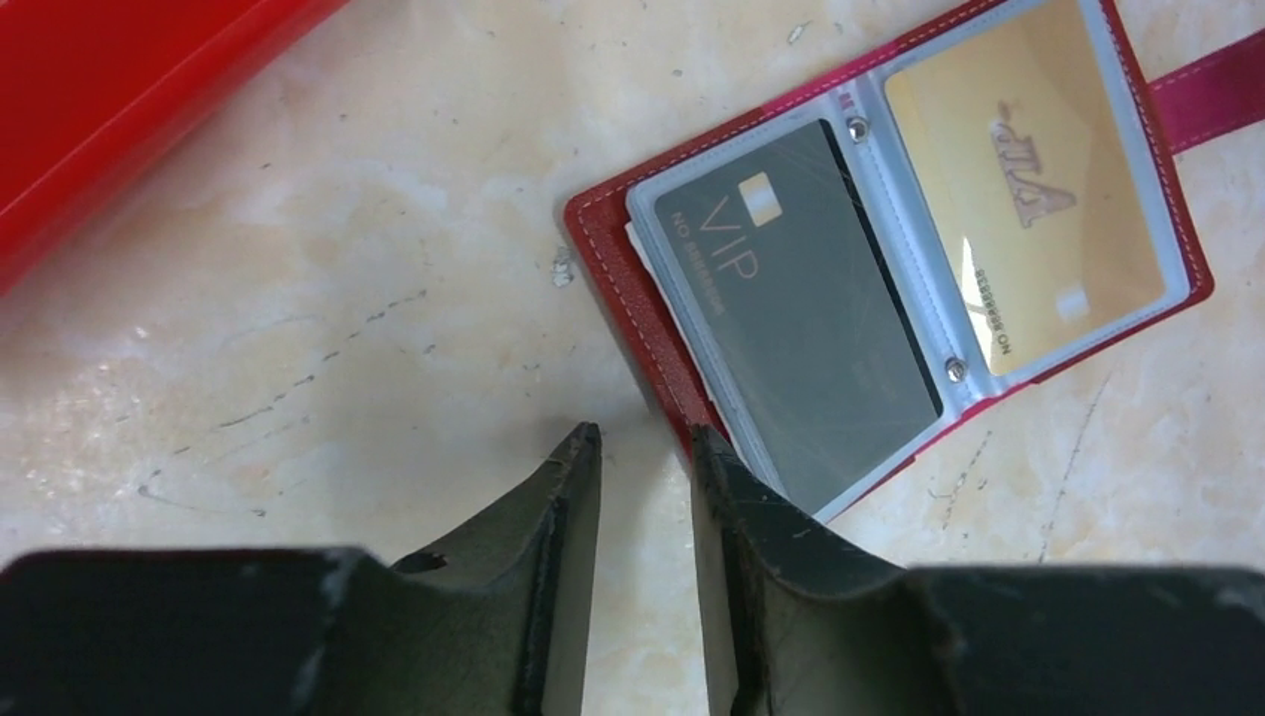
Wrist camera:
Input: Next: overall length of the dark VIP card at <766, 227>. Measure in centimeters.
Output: 8.6 cm
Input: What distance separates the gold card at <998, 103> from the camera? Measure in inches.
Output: 6.6 in
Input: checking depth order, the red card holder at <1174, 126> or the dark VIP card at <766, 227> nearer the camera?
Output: The dark VIP card
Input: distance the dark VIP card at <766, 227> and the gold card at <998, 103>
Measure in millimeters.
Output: 73 mm
